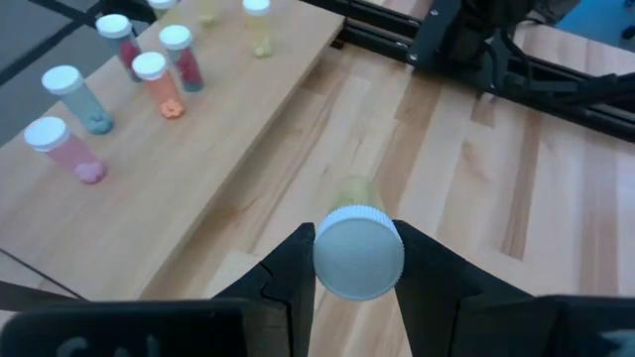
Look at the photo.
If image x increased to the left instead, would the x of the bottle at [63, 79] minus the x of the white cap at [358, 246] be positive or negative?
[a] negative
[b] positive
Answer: b
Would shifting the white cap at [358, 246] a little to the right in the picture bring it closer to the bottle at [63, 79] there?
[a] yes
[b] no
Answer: b
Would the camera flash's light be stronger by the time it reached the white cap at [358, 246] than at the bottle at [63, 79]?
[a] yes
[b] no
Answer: a
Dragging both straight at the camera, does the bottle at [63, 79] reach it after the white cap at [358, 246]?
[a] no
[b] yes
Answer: b
